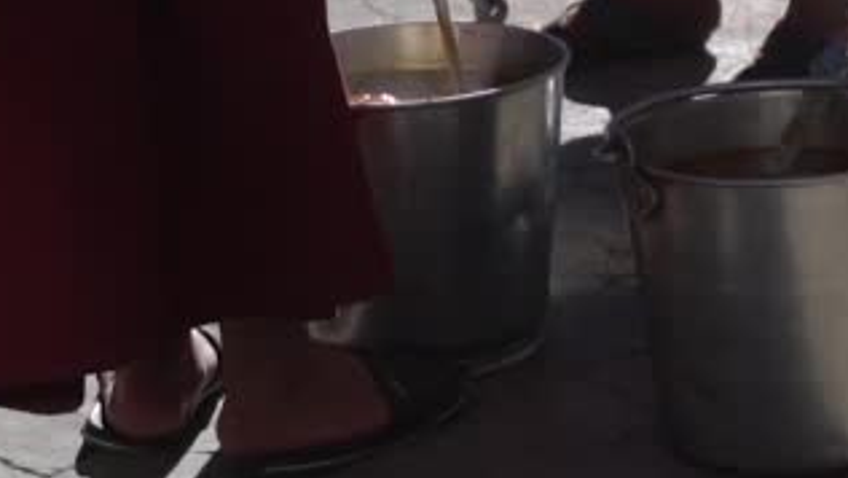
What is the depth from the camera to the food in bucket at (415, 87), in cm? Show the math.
Edge pixels: (346, 90), (486, 87)
True size parallel to the image plane ≈ 15.2 cm
Apparent size = √((486 − 346)² + (90 − 87)²) = 140 px
Focal length ≈ 2760 px
Distance from the camera = focal length × true size ÷ apparent size = 2760 × 15.2 ÷ 140 = 299.7 cm
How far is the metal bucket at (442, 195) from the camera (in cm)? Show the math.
Edge pixels: (461, 21), (463, 361)
True size parallel to the image plane ≈ 35.3 cm
Apparent size = √((463 − 461)² + (361 − 21)²) = 340 px
Distance from the camera = focal length × true size ÷ apparent size = 2760 × 35.3 ÷ 340 = 286.6 cm
